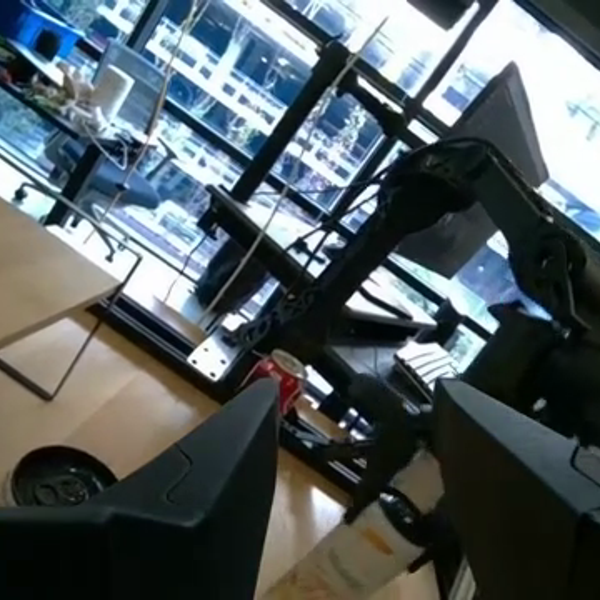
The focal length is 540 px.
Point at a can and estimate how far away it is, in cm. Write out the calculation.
Pixel: (57, 477)
Endpoints: (7, 475), (114, 475)
Size in pixels = 114 - 7 = 107 px
Physical size ≈ 5.1 cm
Distance from the camera = focal length * physical size / size in pixels = 540 * 5.1 / 107 = 25.7 cm
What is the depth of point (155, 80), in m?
2.291
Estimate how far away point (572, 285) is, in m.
0.400
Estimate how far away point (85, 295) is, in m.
0.437
